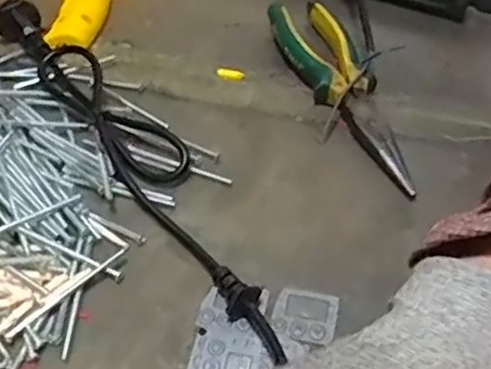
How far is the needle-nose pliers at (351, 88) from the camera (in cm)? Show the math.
Edges: (274, 3), (415, 199)
Actual size parallel to the image plane ≈ 17.4 cm
Size in the image = √((415 - 274)² + (199 - 3)²) = 241 px
Focal length ≈ 640 px
Depth = focal length × actual size / size in the image = 640 × 17.4 / 241 = 46.2 cm
